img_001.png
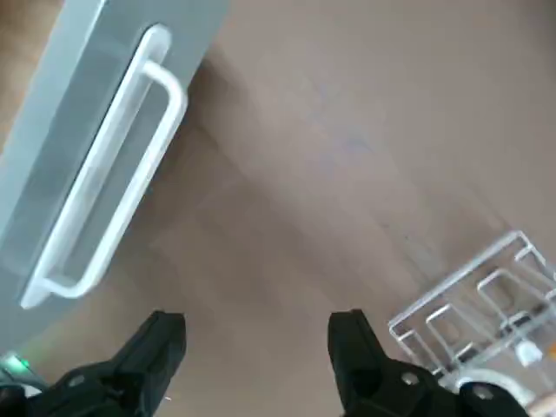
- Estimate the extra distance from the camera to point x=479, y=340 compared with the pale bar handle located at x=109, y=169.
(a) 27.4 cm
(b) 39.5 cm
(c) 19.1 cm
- (a)
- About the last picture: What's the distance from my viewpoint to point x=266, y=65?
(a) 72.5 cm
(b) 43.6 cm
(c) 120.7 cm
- (b)
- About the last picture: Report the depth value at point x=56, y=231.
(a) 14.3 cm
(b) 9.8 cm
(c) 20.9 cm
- (c)
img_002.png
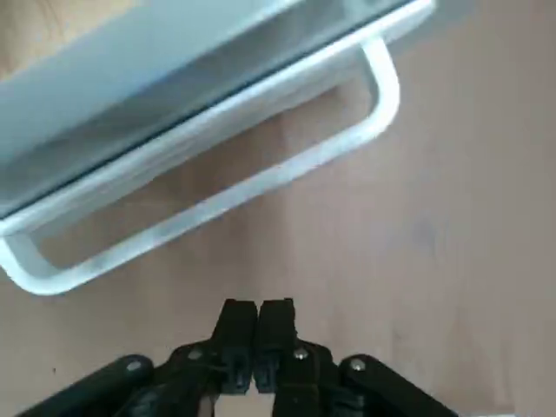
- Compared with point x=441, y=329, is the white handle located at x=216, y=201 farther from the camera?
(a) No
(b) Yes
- (a)
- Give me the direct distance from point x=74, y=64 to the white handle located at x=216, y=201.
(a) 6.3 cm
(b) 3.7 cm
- (a)
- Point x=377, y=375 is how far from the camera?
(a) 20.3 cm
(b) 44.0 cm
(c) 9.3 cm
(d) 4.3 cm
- (c)
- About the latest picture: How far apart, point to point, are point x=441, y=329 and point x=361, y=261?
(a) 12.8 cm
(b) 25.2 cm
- (a)
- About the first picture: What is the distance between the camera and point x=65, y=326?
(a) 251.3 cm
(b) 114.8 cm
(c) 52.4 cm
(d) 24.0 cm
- (c)
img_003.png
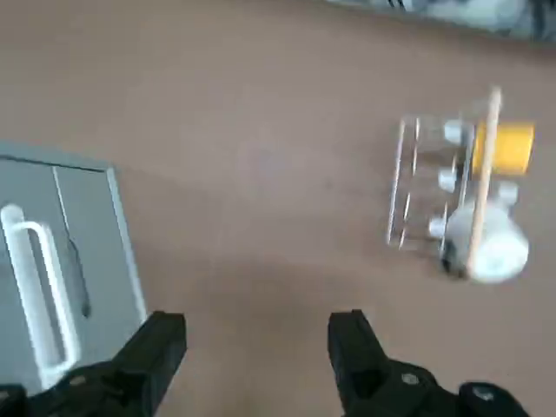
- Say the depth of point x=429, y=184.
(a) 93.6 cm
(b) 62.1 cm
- (b)
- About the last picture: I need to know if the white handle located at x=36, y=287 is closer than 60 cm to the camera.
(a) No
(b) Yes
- (b)
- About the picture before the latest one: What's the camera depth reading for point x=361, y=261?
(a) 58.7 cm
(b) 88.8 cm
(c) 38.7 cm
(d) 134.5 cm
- (c)
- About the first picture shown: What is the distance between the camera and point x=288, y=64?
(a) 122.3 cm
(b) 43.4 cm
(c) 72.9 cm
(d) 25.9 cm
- (b)
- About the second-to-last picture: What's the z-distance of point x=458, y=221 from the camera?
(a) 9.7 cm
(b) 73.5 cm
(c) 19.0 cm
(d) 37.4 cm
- (d)
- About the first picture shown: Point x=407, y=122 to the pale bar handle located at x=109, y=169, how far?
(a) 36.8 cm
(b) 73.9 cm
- (a)
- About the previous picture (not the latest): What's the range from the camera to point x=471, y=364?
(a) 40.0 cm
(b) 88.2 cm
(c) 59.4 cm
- (a)
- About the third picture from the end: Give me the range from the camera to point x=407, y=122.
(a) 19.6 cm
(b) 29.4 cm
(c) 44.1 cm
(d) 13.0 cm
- (c)
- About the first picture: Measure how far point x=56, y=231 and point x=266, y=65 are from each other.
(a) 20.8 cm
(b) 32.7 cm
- (b)
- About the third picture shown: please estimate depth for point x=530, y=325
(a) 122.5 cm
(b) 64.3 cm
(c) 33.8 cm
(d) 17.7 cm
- (b)
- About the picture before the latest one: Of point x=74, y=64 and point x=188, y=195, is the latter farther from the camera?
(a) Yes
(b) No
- (a)
